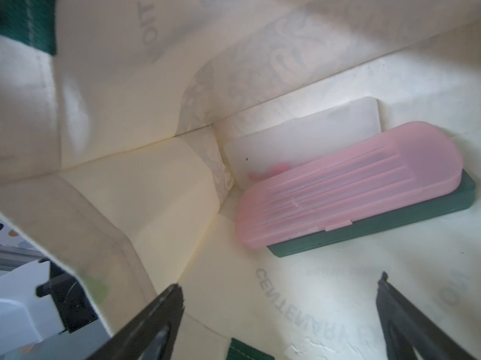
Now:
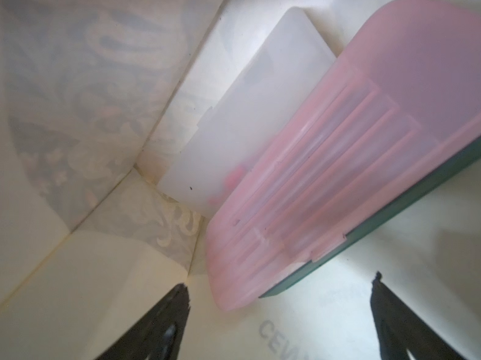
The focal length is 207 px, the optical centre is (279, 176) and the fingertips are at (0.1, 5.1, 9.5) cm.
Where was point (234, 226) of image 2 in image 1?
[274, 193]
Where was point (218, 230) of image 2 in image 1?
[257, 193]
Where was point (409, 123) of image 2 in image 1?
[410, 175]
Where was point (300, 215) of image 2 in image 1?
[330, 200]
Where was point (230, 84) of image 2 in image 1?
[313, 113]
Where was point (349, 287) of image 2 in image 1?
[332, 268]
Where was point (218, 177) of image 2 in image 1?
[268, 162]
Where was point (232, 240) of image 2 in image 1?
[268, 201]
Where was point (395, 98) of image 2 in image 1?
[407, 162]
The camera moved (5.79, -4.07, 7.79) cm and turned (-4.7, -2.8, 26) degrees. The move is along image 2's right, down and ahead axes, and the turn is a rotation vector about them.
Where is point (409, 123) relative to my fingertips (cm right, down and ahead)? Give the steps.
Same point in image 1: (410, 175)
Lens distortion: small, but non-square pixels can throw off triangulation
Estimated depth ≈ 9.2 cm
Right of the camera ≈ 5.8 cm
Down from the camera ≈ -2.2 cm
From the fingertips = (right, down, depth) - fingertips = (5.8, -2.2, 9.2) - (0.1, 5.1, 9.5) = (5.7, -7.3, -0.3) cm
Between the fingers? no
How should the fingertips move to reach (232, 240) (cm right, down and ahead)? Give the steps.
Same point in image 1: (268, 201)
Lens distortion: small
Corrected for the turn = (268, 201) rotated by (4.7, 2.8, -26) degrees = (286, 184)
Shift in y = 184 - 240 = -56 px
Pixels from centre = 184 - 176 = 8 px
Depth = (focal length × move down - pixels from centre × move ahead) / shift = (207 × (-4.07) - 8 × 7.79) / (-56) = (-842.49 - 62.32) / (-56) = -904.81 / (-56) = 16.2 cm
Right of the camera ≈ -3.7 cm
Down from the camera ≈ 4.7 cm
From the fingertips = (right, down, depth) - fingertips = (-3.7, 4.7, 16.2) - (0.1, 5.1, 9.5) = (-3.8, -0.4, 6.7) cm
Between the fingers? no
